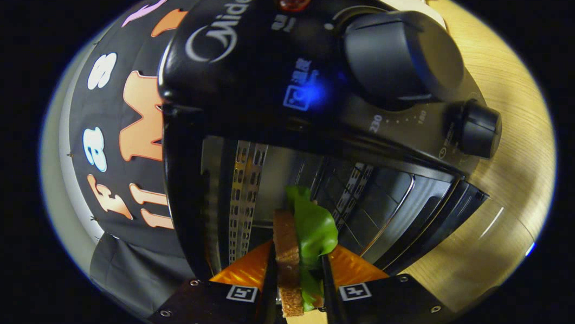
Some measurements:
Operator: So how far away from us is the sandwich at (291, 254) in this picture? (Unit: metres) Answer in JSON.
Robot: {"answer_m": 0.097}
Operator: Compute the norm of the vector from the sandwich at (291, 254) to the spot at (174, 249). (Unit: metres) Answer in JSON.
Robot: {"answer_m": 1.078}
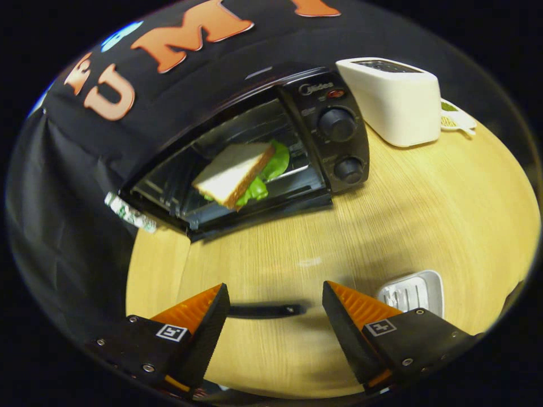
Operator: So how far away from us is the sandwich at (234, 172) in this picture? (Unit: metres) Answer in JSON.
Robot: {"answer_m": 0.226}
Operator: Compute the norm of the vector from the sandwich at (234, 172) to the spot at (408, 309). (Unit: metres) Answer in JSON.
Robot: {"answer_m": 0.277}
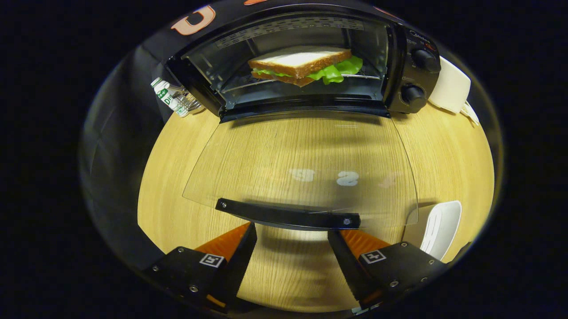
Operator: So how far away from us is the black door handle at (288, 215) in this picture? (Unit: metres) Answer in JSON.
Robot: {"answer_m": 0.117}
Operator: Compute the norm of the vector from the spot at (297, 142) to the black door handle at (288, 215). (Unit: metres) Answer in JSON.
Robot: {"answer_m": 0.108}
